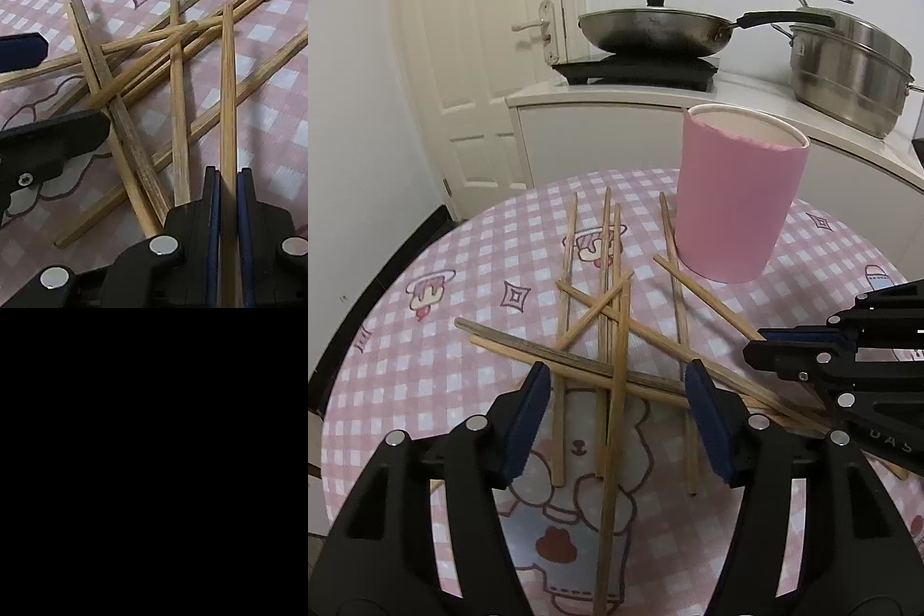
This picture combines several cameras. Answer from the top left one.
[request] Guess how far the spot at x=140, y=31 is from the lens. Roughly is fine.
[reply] About 8 in
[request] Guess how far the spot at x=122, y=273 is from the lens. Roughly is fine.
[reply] About 3 in
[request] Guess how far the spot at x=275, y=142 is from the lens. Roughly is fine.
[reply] About 6 in
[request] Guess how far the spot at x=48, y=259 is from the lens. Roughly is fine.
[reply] About 6 in
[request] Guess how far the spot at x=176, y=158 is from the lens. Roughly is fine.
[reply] About 6 in
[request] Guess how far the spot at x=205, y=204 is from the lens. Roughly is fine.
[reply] About 4 in
